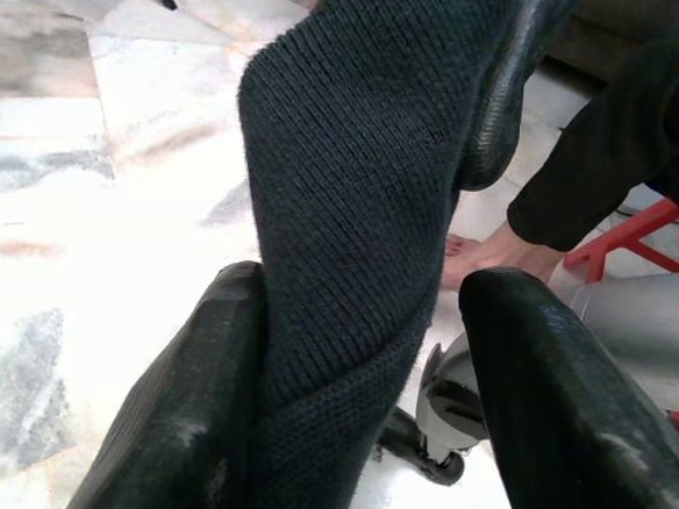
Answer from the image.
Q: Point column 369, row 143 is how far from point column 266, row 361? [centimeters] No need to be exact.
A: 4 cm
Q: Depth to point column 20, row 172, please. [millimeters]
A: 932 mm
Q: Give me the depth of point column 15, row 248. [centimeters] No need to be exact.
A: 86 cm
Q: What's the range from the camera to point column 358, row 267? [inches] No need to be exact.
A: 3 in
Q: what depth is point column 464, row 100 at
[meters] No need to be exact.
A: 0.07 m
